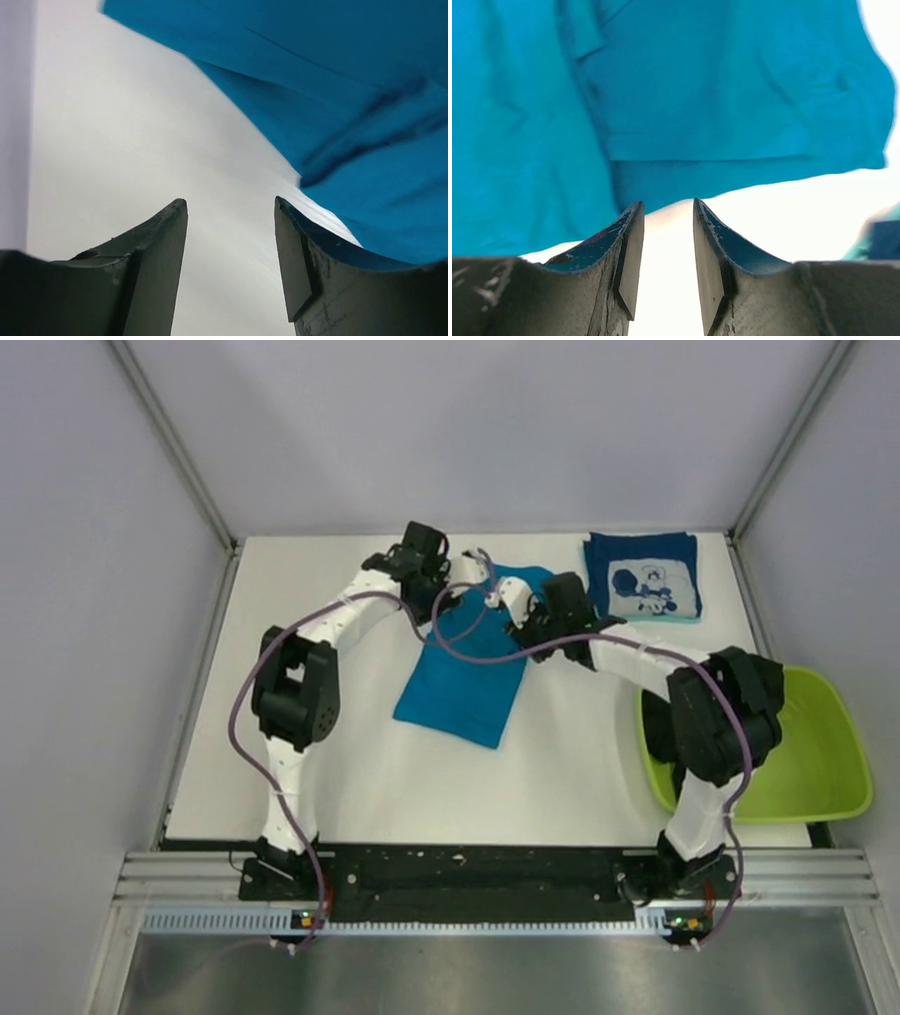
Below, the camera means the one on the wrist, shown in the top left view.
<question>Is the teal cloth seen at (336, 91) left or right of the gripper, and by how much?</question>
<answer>right: 2.7 inches</answer>
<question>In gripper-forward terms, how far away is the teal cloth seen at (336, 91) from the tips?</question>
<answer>about 2.7 inches</answer>
